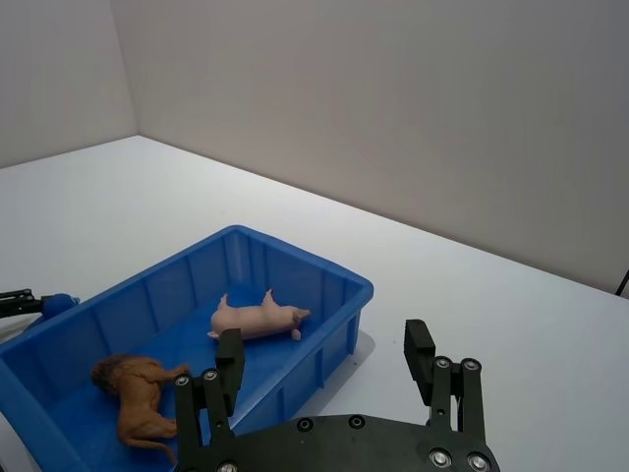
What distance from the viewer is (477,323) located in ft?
1.303

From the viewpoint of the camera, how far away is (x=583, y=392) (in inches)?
12.80

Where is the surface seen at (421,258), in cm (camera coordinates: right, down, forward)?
(13.8, 2.8, 49.6)

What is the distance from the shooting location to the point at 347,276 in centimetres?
34.6

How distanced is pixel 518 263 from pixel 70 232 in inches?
24.00

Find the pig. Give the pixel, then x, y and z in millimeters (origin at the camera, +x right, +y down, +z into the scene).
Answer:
[257,318], at (-51, 76, 362)

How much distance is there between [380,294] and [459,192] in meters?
0.182

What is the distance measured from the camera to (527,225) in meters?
0.468

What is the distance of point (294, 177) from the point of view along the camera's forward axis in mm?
670

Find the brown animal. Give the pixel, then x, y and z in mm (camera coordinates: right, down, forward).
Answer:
(135, 384), at (-136, 113, 293)

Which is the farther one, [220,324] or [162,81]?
[162,81]

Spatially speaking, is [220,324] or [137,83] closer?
[220,324]

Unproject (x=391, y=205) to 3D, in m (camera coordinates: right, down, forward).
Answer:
(0.117, -0.047, 0.577)

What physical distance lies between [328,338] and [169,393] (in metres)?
0.144

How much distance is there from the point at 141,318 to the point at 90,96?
654 millimetres

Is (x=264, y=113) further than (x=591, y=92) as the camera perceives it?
Yes

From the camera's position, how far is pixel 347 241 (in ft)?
1.735

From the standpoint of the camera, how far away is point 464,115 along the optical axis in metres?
0.462

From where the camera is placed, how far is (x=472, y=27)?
0.420 m
